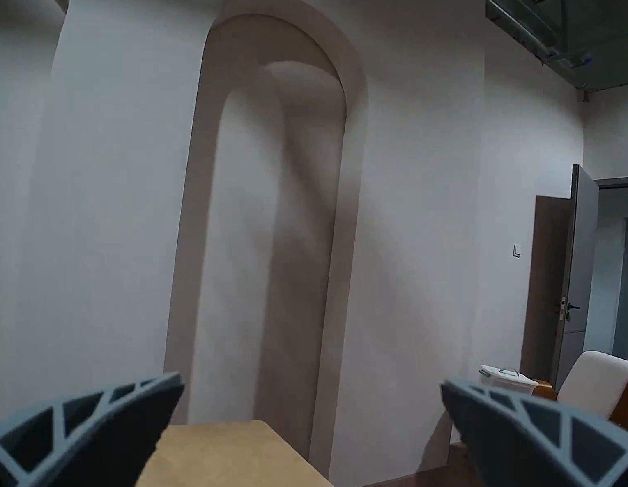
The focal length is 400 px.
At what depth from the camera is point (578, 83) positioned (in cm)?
340.8

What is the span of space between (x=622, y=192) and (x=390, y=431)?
14.826 feet

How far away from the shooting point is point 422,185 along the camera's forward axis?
2.079 meters

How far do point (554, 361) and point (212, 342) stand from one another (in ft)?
8.147

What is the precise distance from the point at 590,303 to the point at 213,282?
4.651m

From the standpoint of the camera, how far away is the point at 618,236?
452.5 cm

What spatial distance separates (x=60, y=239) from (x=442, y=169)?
5.967 feet

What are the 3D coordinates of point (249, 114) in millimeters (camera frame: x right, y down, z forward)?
(-288, -575, 1780)

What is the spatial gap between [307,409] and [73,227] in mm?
1331

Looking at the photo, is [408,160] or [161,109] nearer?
[161,109]

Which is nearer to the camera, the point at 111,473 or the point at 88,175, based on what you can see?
the point at 111,473

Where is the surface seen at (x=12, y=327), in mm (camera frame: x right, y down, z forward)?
(-949, 257, 1144)

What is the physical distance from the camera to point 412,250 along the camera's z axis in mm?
2036

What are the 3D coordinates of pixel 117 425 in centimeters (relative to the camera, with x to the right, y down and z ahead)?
(-4.3, 3.9, 8.1)

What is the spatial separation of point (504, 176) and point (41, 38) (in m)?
2.793

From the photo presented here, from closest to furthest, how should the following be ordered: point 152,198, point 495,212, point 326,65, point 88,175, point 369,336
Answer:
point 88,175
point 152,198
point 369,336
point 326,65
point 495,212

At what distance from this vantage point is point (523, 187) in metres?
2.937

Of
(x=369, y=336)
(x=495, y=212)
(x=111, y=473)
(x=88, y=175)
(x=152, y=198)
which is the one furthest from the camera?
(x=495, y=212)

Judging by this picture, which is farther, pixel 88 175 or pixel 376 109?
pixel 376 109

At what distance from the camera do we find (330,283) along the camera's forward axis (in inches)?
76.68

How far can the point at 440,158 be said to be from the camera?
2.154 metres

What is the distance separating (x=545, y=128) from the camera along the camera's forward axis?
313.3 cm

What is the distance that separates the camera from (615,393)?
5.437ft
